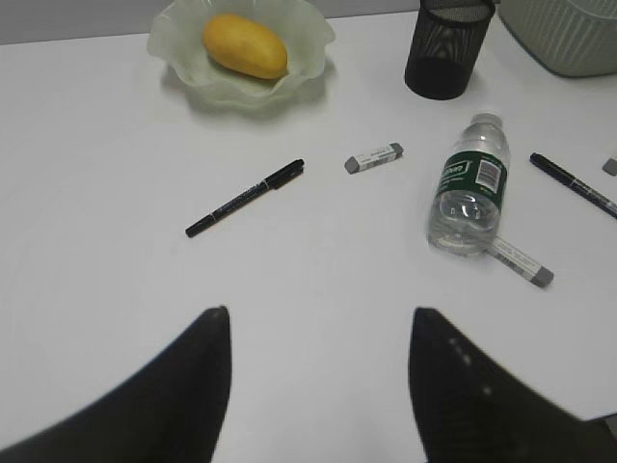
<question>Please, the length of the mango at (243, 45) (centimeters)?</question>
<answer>11.0</answer>
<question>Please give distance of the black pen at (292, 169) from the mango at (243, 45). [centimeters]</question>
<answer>17.2</answer>
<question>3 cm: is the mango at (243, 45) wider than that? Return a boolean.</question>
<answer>True</answer>
